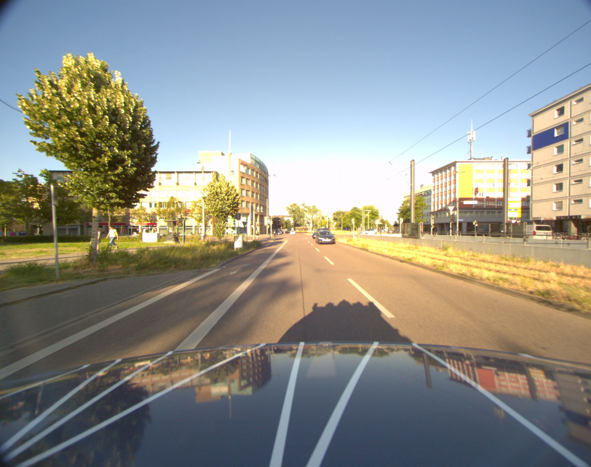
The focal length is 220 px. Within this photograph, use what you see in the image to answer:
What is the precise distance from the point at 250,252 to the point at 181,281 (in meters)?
9.31

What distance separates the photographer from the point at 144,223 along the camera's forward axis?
2710 inches

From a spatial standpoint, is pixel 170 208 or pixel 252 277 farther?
pixel 170 208

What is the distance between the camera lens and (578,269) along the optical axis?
7.00 metres

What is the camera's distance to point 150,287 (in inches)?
275

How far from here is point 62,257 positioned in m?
12.5

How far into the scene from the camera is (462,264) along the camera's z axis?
8923 mm

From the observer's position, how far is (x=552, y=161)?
106ft

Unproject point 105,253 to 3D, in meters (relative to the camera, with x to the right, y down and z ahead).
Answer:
(-7.46, 0.79, 8.89)

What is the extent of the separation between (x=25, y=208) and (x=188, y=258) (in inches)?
1589

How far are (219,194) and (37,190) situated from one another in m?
33.9

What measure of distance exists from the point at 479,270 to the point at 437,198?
268 feet

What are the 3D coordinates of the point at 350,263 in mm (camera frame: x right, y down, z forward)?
(2744, 1446, 10657)

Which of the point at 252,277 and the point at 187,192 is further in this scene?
the point at 187,192

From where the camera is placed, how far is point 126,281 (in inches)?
299

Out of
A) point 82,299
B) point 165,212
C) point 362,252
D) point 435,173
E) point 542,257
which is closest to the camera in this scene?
point 82,299

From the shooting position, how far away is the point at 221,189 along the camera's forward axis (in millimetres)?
22056

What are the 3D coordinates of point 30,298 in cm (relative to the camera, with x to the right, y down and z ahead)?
(-645, 160, 558)

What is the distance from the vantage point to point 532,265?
7758 millimetres

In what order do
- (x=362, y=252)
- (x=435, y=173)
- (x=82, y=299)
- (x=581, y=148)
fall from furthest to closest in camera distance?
(x=435, y=173)
(x=581, y=148)
(x=362, y=252)
(x=82, y=299)

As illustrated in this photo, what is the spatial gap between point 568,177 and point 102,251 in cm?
5325

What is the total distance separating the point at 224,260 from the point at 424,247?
13389 mm

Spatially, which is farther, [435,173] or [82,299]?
[435,173]
